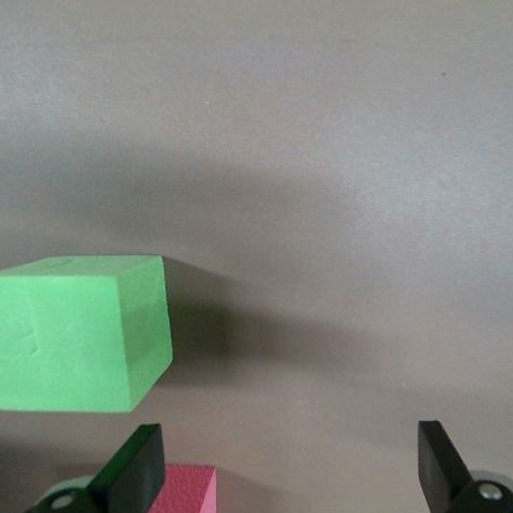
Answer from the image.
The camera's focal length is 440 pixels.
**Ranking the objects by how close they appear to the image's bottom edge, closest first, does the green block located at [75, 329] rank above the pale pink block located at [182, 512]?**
no

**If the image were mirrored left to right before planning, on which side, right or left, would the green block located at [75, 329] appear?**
right

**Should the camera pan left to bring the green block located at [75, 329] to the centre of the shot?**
yes

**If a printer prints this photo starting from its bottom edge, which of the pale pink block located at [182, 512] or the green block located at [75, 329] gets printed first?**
the pale pink block

